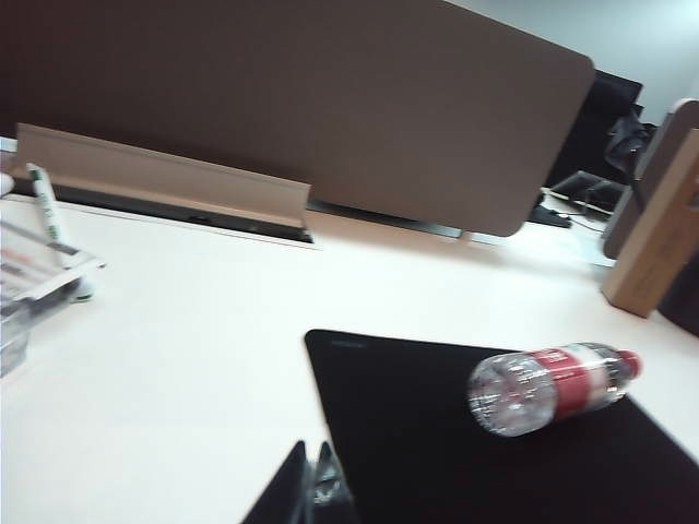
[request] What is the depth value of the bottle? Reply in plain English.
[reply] About 39 cm from the camera.
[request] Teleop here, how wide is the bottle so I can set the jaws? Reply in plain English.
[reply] I'd put it at 6 cm.
